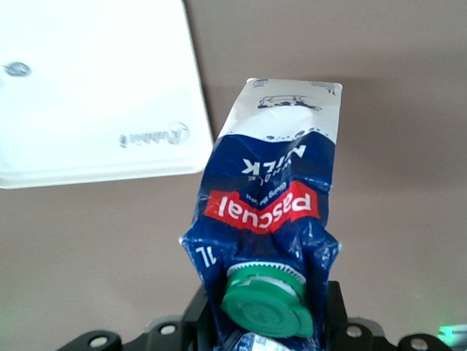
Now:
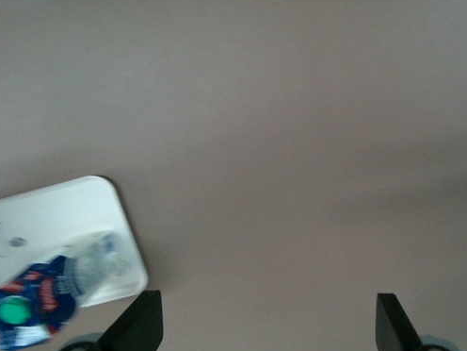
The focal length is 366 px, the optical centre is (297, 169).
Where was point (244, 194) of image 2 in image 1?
[383, 51]
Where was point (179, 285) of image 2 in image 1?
hidden
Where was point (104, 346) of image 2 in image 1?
on the gripper
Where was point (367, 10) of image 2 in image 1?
out of view
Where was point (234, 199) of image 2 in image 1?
[366, 56]
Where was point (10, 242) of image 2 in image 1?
[2, 69]
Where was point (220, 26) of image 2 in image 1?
out of view
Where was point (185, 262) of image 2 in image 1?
hidden
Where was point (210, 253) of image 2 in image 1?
hidden
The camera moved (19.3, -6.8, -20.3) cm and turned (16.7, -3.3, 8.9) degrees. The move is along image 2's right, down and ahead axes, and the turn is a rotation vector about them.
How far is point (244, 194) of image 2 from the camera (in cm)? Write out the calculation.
Same point in image 1: (383, 51)
Lens distortion: small
Corrected for the turn = (383, 51) rotated by (-16.7, 3.3, -8.9) degrees = (390, 148)
Parallax in x = 390 - 244 = 146 px
Pixels from centre = 390 - 297 = 93 px
Depth = (focal length * move right - pixels from centre * move ahead) / parallax = (366 * 19.3 - 93 * (-20.3)) / 146 = (7063.8 - (-1887.9)) / 146 = 8951.7 / 146 = 61.3 cm
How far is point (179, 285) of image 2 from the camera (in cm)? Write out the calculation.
Same point in image 1: hidden, so can't triangulate
Depth by eye ~ 64.8 cm
